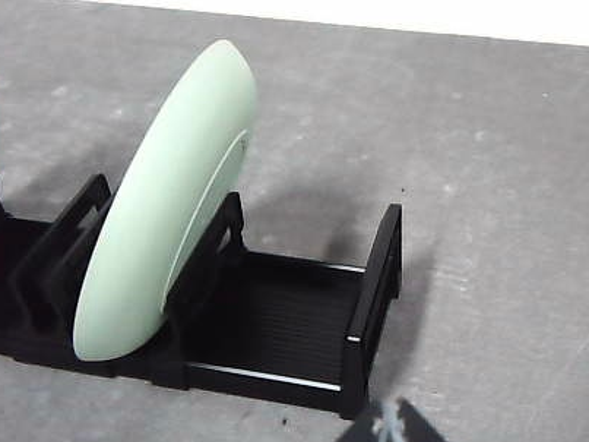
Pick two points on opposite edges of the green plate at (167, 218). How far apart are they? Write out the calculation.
Actual size ~ 18.0 cm
Edges: (86, 359), (242, 56)
Apparent size = sqrt((242 - 86)**2 + (359 - 56)**2) = 341 px
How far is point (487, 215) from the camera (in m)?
0.542
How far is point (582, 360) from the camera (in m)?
0.438
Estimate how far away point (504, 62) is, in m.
0.717
